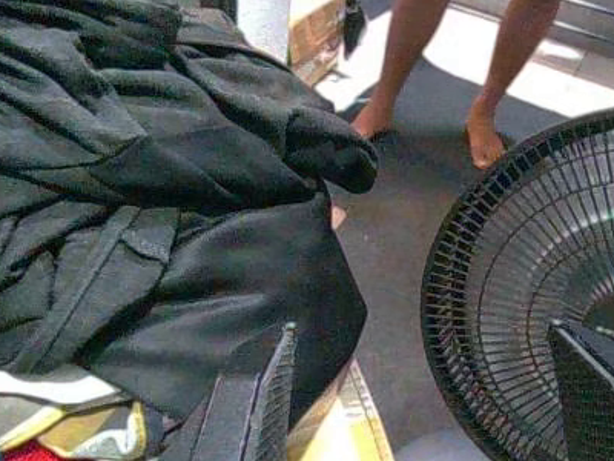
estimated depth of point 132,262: 26 cm
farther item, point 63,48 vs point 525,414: Point 525,414
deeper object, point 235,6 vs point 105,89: Point 235,6
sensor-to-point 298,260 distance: 31 cm
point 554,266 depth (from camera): 44 cm
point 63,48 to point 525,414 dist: 41 cm
